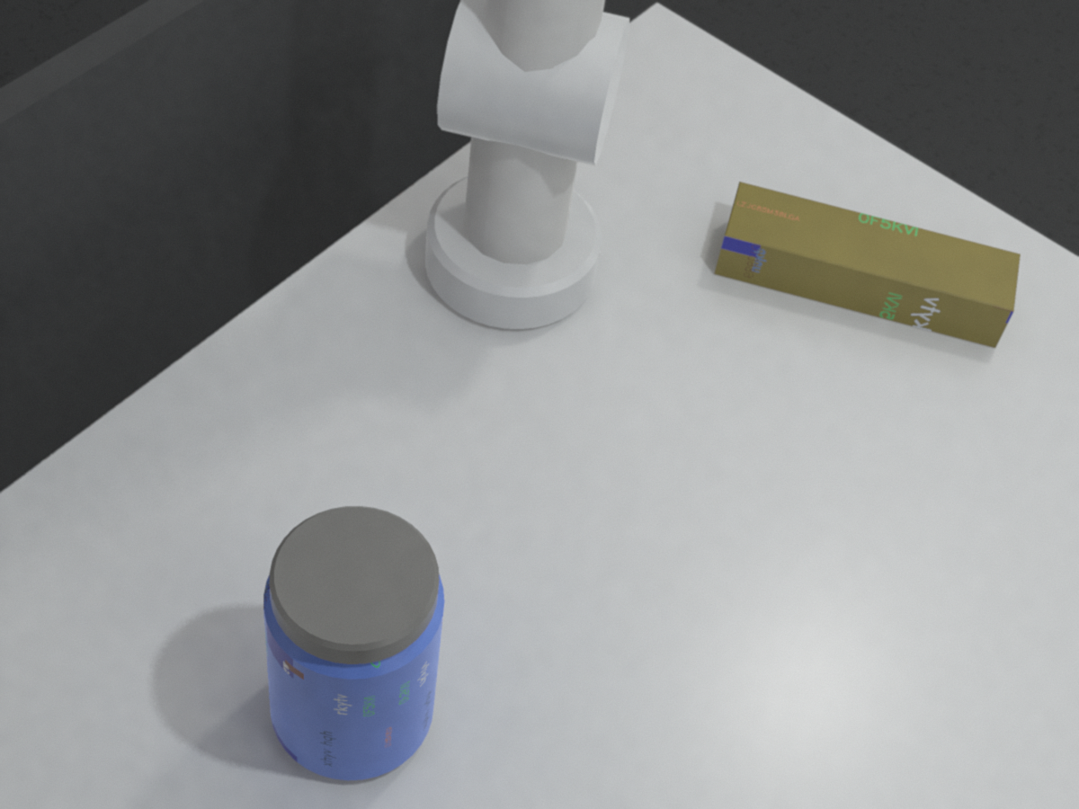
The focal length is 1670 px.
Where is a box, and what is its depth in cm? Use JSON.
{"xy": [869, 264], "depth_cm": 94.9}
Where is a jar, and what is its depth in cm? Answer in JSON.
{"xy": [352, 641], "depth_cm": 67.1}
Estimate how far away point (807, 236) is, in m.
0.96
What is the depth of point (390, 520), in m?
0.71
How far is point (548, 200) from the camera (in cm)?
88.7
